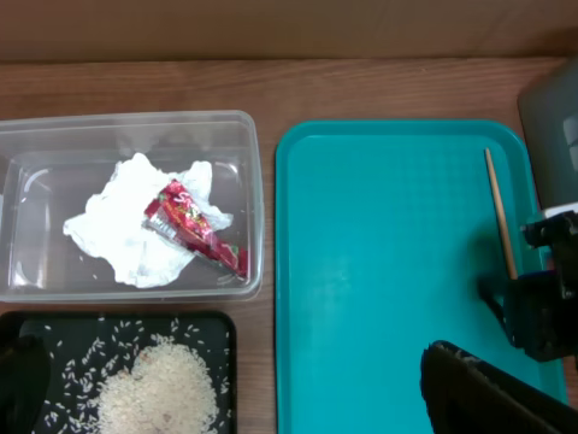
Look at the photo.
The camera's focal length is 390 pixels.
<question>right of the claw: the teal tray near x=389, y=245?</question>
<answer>yes</answer>
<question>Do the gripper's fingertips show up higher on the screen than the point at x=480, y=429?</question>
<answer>Yes.</answer>
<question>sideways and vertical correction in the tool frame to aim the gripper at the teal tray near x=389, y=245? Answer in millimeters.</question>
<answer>The alignment correction needed for the teal tray near x=389, y=245 in the gripper's frame is 181 mm to the right and 162 mm down.</answer>
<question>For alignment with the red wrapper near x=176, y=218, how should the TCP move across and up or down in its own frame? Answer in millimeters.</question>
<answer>The gripper should go 67 mm to the left and 117 mm down.</answer>
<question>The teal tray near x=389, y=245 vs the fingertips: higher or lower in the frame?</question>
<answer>In the frame, the teal tray near x=389, y=245 appears higher than the fingertips.</answer>
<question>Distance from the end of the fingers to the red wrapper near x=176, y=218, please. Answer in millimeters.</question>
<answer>It measures 341 mm.</answer>
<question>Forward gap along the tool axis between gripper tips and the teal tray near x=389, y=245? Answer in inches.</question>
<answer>Approximately 13.1 in.</answer>
